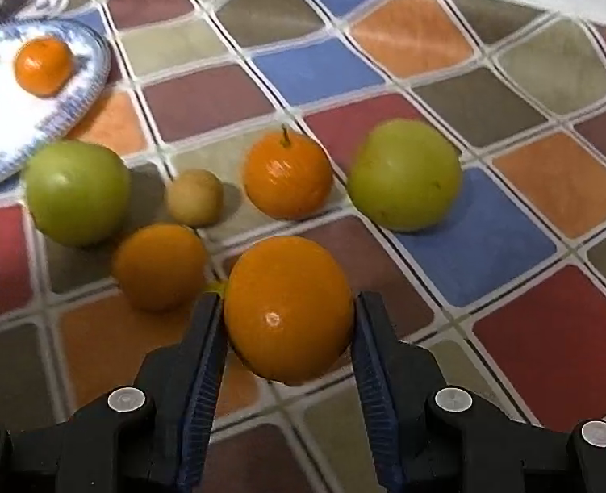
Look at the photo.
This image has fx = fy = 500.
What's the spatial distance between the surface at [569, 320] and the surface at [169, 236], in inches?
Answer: roughly 6.9 inches
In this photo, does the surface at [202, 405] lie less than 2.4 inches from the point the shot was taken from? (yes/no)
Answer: no
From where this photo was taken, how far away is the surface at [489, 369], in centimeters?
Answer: roughly 18.7 centimeters
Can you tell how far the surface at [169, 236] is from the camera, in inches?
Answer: roughly 7.5 inches
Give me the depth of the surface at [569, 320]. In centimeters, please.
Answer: roughly 19.8 centimeters
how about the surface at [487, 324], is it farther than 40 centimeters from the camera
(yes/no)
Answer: no
